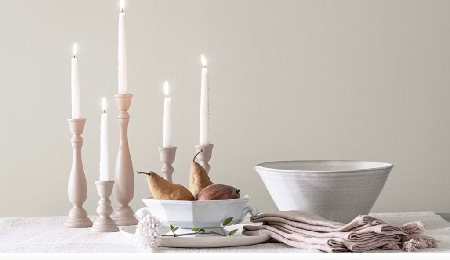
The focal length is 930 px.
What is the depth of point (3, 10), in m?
2.567
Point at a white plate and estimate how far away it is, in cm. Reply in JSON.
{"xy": [205, 239], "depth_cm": 175.1}
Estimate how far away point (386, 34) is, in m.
2.575
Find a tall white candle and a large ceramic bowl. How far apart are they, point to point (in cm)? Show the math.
Tall white candle: at (205, 106), depth ≈ 205.4 cm
Large ceramic bowl: at (325, 186), depth ≈ 185.6 cm
Gap across the image ≈ 29.4 cm
Depth gap = 205.4 − 185.6 = 19.8 cm
Straight-line distance = √(gap across the image² + depth gap²) = √(29.4² + 19.8²) = 35.4 cm
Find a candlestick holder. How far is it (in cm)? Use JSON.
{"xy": [124, 167], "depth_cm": 204.6}
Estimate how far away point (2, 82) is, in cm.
258.5
